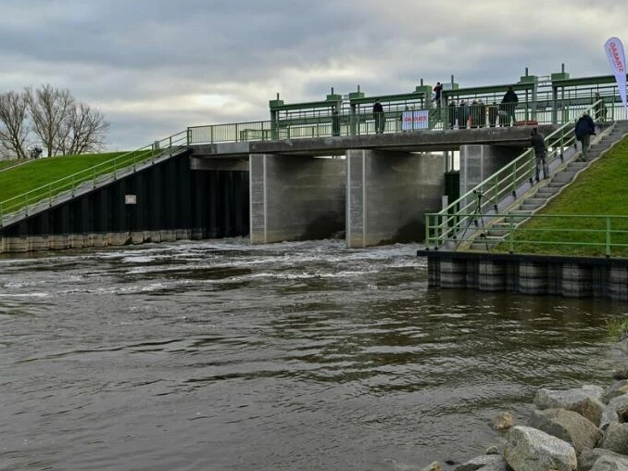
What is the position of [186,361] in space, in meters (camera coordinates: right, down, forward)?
(-2.03, 2.00, 13.45)

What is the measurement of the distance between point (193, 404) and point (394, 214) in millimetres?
31131

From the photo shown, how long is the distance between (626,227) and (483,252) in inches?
153

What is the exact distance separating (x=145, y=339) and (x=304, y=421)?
249 inches

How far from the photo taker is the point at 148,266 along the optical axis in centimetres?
3131

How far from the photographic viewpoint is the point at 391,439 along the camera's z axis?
9.11 meters

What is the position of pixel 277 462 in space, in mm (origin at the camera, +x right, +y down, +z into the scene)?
(-369, 2283, 8499)

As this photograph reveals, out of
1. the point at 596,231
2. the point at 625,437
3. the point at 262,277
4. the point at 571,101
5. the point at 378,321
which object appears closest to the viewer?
the point at 625,437

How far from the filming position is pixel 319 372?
12457 millimetres

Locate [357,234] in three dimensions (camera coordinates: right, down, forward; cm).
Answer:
(201, -6, 3932)

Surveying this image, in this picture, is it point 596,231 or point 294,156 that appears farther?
point 294,156

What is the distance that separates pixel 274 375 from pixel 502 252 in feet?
36.6

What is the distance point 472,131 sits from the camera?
35491 millimetres

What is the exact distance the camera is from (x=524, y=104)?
116 ft

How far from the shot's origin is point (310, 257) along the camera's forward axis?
34341 mm

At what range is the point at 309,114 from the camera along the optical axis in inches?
1760

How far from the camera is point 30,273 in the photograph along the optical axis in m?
28.9

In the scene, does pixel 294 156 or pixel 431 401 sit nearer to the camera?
pixel 431 401

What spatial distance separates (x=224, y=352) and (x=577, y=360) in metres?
5.68

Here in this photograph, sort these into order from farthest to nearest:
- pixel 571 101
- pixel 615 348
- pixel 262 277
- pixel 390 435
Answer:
1. pixel 571 101
2. pixel 262 277
3. pixel 615 348
4. pixel 390 435

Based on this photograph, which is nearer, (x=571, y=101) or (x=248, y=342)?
(x=248, y=342)

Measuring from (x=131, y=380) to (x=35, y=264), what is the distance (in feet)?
71.3

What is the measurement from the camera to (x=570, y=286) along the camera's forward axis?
2021cm
